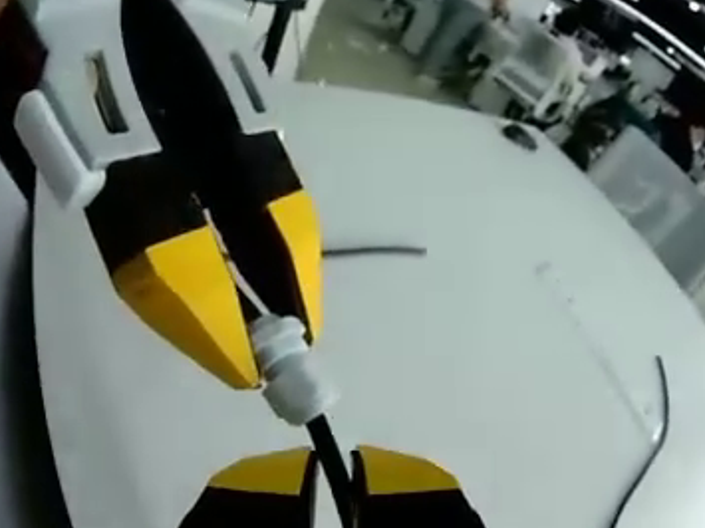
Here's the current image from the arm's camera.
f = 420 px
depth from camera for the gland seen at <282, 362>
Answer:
The camera is 11.3 cm from the gland seen at <282, 362>.
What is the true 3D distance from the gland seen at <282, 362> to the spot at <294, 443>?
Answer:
Just about 18.4 cm.
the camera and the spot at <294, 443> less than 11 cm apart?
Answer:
no
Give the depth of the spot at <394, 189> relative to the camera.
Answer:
It's roughly 53.9 cm from the lens.
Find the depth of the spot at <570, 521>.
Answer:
Around 29.8 cm.
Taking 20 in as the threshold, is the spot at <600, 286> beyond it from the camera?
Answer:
yes
